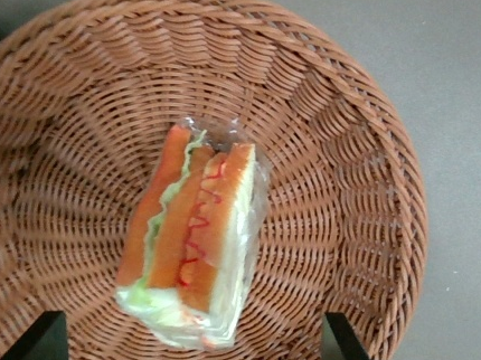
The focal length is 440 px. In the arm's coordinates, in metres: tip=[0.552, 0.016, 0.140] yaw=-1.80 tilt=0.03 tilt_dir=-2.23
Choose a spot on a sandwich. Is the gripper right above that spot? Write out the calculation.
Sandwich: pixel (192, 237)
Going straight down, the gripper lands at: (198, 316)
Gap right in the picture ~ -0.003 m
Gap up in the picture ~ 0.023 m
Picture right, in the arm's axes = (cos(yaw), sin(yaw)) = (cos(-1.80), sin(-1.80)) = (-0.227, -0.974)
Picture up, in the arm's axes = (-sin(yaw), cos(yaw)) = (0.974, -0.227)
Move = gap right * picture right + gap up * picture up = -0.003 * (-0.227, -0.974) + 0.023 * (0.974, -0.227) = (0.023, -0.002) m
New position = tip + move = (0.552, 0.016) + (0.023, -0.002) = (0.575, 0.014) m
Distance to move = sqrt(0.023**2 + (-0.002)**2) = 0.023 m
Lined up (within 0.02 m)? 0.023 >= 0.02, so no
